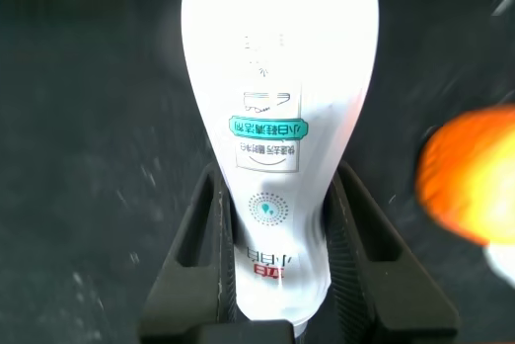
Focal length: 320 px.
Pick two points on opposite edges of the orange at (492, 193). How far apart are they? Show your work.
Real size ≈ 7.0 cm
Endpoints: (492, 108), (492, 242)
Size in pixels = 242 − 108 = 134 px
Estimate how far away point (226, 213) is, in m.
0.09
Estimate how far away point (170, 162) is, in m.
0.20
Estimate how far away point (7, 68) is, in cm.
18.1
